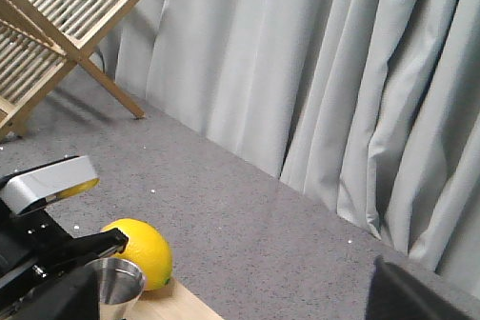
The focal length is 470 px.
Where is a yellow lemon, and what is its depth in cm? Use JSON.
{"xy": [147, 250], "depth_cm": 46.0}
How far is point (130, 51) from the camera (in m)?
1.006
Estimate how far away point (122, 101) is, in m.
0.874
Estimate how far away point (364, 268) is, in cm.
63.7
